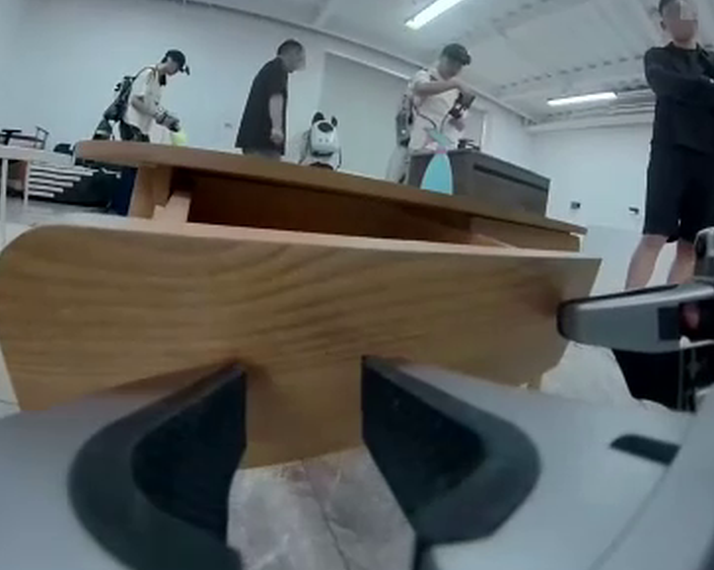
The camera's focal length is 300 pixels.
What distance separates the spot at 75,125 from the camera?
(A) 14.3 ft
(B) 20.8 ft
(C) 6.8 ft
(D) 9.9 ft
(C) 6.8 ft
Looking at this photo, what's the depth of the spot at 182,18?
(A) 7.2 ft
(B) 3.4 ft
(A) 7.2 ft
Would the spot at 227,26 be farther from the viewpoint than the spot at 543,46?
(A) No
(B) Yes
(A) No
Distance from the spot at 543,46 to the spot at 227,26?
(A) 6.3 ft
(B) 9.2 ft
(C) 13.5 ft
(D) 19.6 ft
(C) 13.5 ft
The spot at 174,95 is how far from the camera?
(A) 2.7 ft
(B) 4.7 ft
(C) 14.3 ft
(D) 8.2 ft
(D) 8.2 ft
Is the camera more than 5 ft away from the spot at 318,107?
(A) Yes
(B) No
(A) Yes
